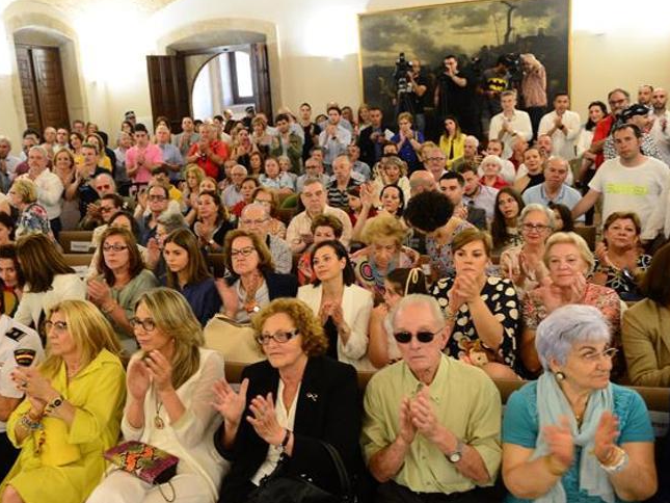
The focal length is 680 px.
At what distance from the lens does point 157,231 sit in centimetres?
547

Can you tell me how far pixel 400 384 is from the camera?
258 centimetres

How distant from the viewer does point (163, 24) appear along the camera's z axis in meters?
13.4

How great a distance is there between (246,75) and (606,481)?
63.3ft

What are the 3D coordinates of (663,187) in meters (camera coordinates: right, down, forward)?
(2.34, -0.46, 5.01)

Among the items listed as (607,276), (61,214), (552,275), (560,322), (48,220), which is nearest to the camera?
(560,322)

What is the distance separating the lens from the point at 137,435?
9.30ft

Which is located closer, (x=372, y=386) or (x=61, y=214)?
(x=372, y=386)

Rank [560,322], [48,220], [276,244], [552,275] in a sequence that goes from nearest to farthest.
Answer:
[560,322], [552,275], [276,244], [48,220]

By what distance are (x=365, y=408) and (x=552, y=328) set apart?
785 millimetres

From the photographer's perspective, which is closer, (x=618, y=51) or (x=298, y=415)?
(x=298, y=415)

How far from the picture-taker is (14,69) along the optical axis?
10.8 metres

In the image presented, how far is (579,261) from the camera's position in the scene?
10.9 feet

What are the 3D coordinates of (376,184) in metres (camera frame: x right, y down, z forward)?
(0.40, -0.65, 6.60)

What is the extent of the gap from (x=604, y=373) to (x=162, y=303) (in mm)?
1745

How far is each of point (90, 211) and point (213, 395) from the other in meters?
4.24

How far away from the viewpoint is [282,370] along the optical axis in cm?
276

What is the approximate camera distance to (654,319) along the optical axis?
118 inches

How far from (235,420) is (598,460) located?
4.22ft

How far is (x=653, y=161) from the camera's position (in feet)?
16.8

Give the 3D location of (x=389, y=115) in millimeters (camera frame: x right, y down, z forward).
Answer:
(1018, -2576, 12980)

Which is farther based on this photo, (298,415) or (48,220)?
(48,220)

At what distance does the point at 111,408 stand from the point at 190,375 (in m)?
0.39
